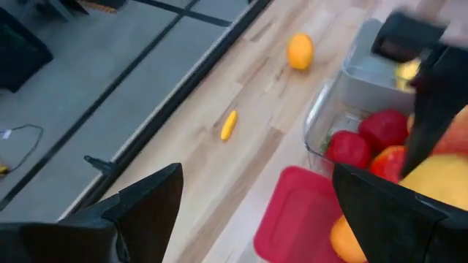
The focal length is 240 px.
(1) To set a block down between the orange oval fruit at column 300, row 50 and the yellow elongated fruit at column 229, row 123 in the image, which side of the orange oval fruit at column 300, row 50 should it go on, right or left?
Solution: left
(2) Which of the yellow elongated fruit at column 229, row 123 or the orange oval fruit at column 300, row 50 would come nearer the other if slid leftward in the camera's view?
Solution: the orange oval fruit
